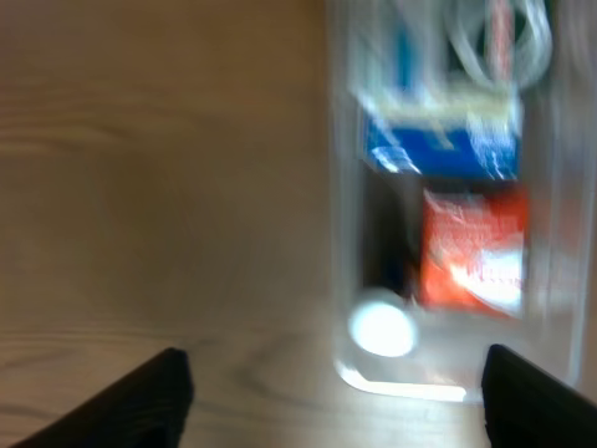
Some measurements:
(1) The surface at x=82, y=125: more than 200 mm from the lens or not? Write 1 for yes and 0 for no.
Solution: 1
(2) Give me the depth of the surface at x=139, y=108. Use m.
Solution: 0.334
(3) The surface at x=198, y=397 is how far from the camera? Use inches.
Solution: 14.2
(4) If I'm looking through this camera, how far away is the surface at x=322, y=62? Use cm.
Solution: 29.8
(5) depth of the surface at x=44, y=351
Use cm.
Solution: 38.9
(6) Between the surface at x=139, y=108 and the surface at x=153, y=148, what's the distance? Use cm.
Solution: 3.3
